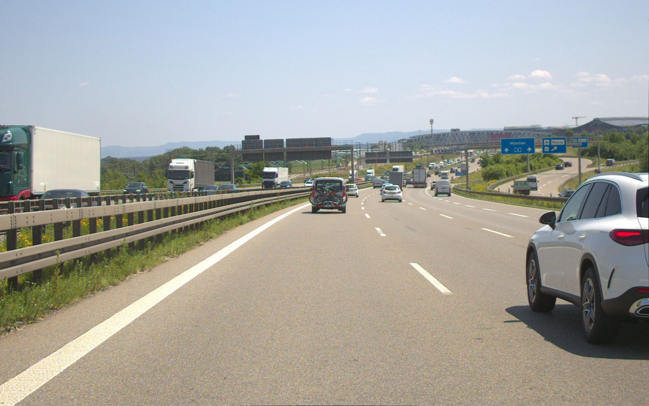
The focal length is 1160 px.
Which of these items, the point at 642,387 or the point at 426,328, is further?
the point at 426,328

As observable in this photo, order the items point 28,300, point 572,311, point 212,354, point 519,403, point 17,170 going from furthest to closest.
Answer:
point 17,170 > point 28,300 > point 572,311 > point 212,354 > point 519,403

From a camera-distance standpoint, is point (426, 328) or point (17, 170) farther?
point (17, 170)

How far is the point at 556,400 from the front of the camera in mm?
8204

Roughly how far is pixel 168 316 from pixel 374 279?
5.91 m

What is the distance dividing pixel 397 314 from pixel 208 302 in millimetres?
2627

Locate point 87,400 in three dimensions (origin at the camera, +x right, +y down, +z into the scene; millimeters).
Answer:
(-1640, 1401, 8099)

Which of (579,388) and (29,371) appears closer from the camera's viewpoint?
(579,388)

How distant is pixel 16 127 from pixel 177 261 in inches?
1075

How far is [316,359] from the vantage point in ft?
33.2

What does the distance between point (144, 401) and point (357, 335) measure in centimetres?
399

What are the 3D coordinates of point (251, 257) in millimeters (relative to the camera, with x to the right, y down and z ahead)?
(-1438, 1191, 23621)

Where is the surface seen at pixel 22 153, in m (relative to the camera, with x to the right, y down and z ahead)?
(-12.76, -1.90, 49.30)

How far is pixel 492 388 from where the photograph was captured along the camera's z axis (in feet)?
28.7

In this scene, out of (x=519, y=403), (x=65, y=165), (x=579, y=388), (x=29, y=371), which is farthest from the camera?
(x=65, y=165)

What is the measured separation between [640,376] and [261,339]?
3.72 m

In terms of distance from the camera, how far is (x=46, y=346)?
10812mm

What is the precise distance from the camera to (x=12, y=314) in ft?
37.1

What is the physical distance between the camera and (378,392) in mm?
8495

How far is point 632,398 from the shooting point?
834 cm

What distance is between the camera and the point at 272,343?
36.4 feet

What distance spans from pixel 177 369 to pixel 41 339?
222 cm

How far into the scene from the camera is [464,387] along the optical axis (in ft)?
28.8
